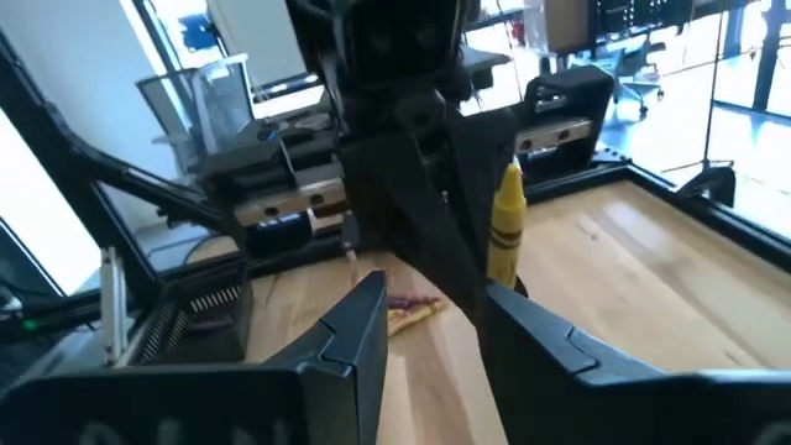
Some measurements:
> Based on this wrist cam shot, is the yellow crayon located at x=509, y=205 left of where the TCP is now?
no
